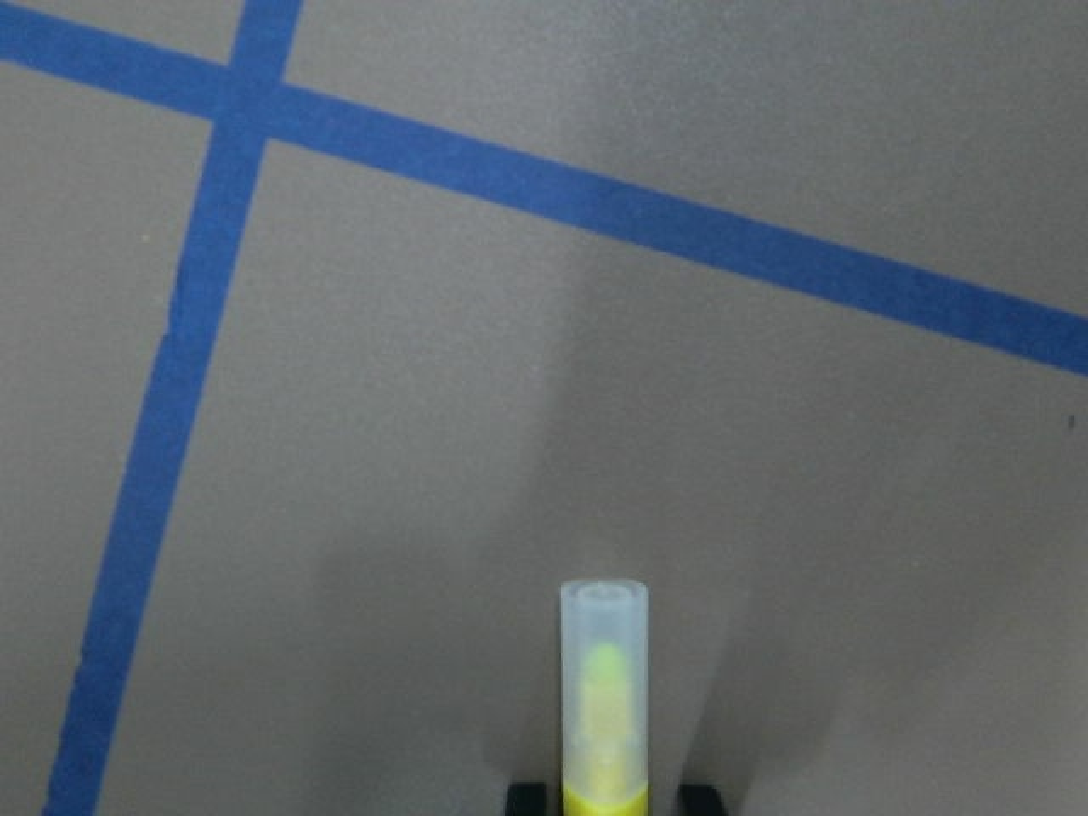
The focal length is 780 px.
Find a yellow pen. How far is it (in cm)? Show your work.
Position in the image: (602, 612)
Opposite edges: (561, 697), (646, 697)
Size in the image = 646 − 561 = 85 px
Real size ≈ 1.5 cm
Depth = focal length × real size / size in the image = 780 × 1.5 / 85 = 13.8 cm
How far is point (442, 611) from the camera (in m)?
0.150
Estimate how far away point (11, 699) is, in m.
0.153
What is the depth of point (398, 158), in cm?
14.3
